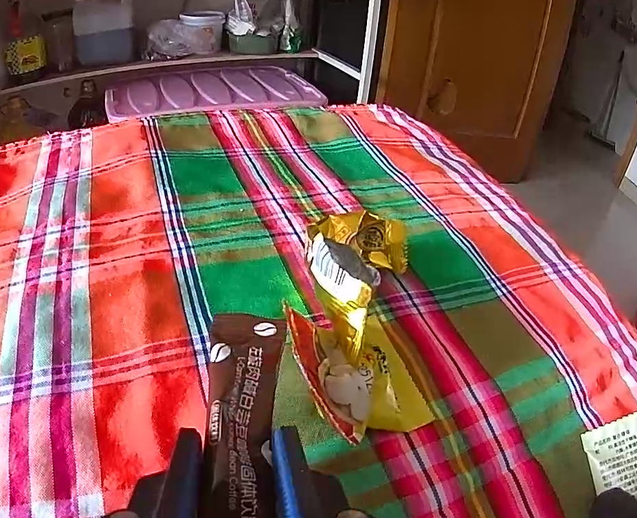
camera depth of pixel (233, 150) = 292 mm
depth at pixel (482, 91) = 1265 mm
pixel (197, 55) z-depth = 1029 mm
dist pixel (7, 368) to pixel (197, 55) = 1098 mm
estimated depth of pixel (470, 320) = 197 mm
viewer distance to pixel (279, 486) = 93 mm
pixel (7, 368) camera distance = 131 mm
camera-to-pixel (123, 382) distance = 139 mm
